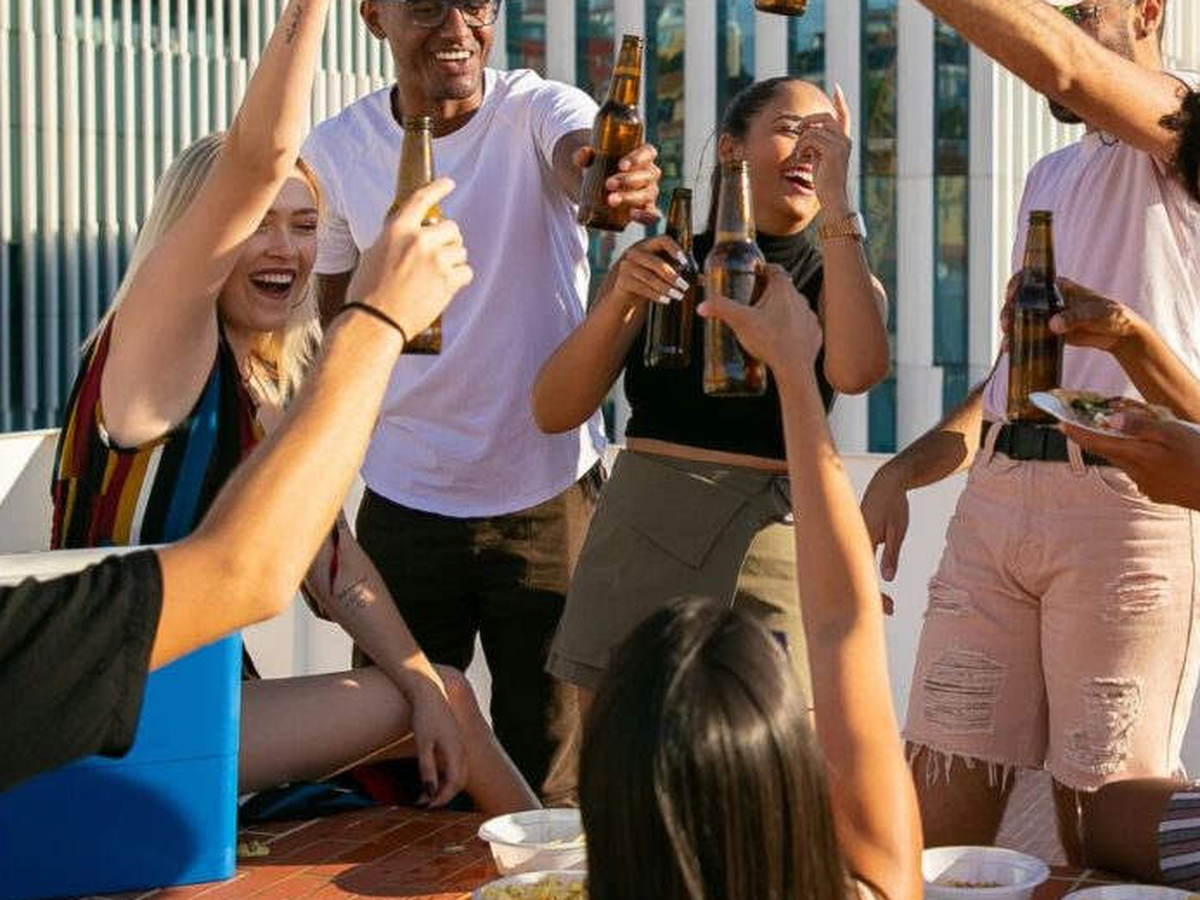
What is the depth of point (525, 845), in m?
2.297
